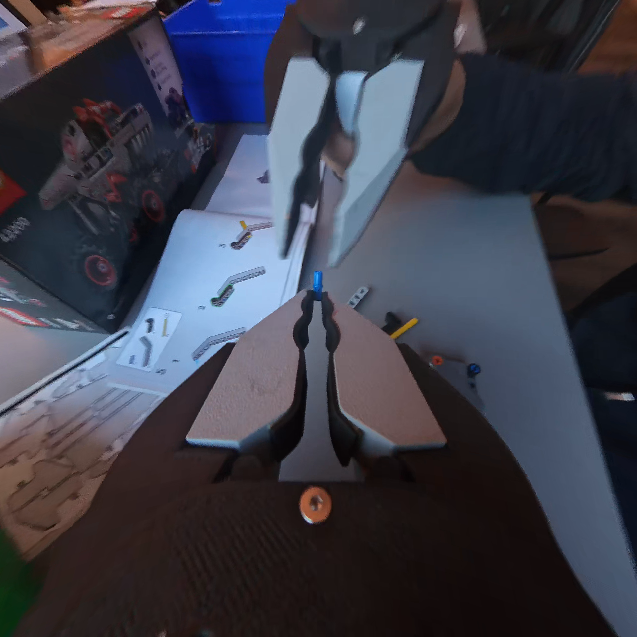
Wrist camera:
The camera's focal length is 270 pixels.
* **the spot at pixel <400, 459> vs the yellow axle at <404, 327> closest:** The spot at pixel <400, 459>
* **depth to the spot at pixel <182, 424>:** 68mm
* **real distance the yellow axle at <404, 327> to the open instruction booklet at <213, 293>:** 166mm
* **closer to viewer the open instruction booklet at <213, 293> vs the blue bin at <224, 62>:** The open instruction booklet
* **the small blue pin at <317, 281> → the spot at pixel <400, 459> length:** 97mm
